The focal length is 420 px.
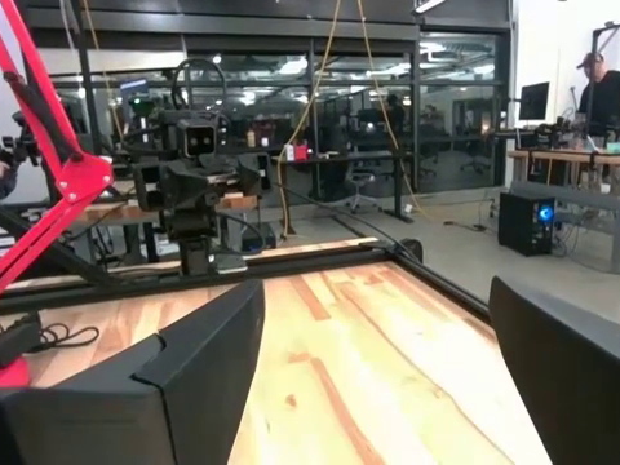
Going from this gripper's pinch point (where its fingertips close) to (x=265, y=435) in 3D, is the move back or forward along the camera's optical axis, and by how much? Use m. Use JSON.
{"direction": "forward", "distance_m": 0.272}

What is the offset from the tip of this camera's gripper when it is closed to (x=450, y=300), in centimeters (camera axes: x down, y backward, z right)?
(8.5, -51.8, 19.2)

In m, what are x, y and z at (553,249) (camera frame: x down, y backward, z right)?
(0.138, -3.171, 1.928)

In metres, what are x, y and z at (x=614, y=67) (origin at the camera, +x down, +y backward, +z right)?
(-1.507, -3.575, 2.777)

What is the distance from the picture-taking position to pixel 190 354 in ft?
0.231

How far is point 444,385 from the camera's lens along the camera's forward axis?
428 mm

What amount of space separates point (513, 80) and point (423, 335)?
481.0 centimetres

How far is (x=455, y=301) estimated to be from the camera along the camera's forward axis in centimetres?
61.6

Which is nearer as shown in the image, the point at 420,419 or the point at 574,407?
the point at 574,407

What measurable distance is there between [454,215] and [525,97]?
4.327 ft

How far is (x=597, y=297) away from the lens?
2.336 m

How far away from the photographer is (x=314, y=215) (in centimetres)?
441.1

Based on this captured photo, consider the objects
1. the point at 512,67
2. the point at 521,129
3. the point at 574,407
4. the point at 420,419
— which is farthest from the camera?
the point at 512,67

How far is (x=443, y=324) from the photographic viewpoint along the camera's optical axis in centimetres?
55.4

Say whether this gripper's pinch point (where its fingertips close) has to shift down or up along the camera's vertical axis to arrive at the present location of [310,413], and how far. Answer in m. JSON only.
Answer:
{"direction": "down", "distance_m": 0.154}

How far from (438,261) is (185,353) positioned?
3259 millimetres

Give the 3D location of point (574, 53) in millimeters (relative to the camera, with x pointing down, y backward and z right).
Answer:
(-1826, -4030, 2690)

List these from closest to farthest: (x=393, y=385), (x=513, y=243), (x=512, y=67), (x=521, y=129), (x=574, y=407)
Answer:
1. (x=574, y=407)
2. (x=393, y=385)
3. (x=513, y=243)
4. (x=521, y=129)
5. (x=512, y=67)

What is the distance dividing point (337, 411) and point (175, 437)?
37.0cm

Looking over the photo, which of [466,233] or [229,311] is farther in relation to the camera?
[466,233]

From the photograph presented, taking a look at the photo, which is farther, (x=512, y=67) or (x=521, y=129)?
(x=512, y=67)

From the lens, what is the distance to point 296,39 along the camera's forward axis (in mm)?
4042

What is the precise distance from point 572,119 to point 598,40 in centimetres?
86.8

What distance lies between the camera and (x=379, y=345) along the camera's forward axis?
0.515 m

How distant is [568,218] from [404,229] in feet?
4.746

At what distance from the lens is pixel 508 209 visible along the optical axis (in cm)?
332.7

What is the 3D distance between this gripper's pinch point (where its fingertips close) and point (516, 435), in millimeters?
342
